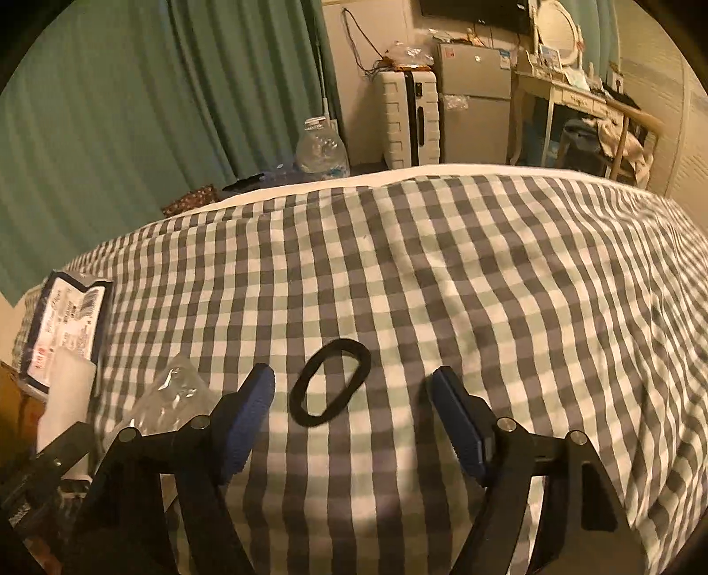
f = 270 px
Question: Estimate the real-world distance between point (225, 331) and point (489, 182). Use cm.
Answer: Roughly 18.5 centimetres.

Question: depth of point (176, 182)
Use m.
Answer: 1.210 metres from the camera.

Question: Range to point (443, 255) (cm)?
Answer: It's roughly 14.0 centimetres from the lens.

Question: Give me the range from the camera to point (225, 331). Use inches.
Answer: Estimated at 5.7 inches.

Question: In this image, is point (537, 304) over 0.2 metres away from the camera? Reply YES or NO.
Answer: NO

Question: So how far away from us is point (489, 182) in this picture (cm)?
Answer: Maybe 14.7 centimetres.

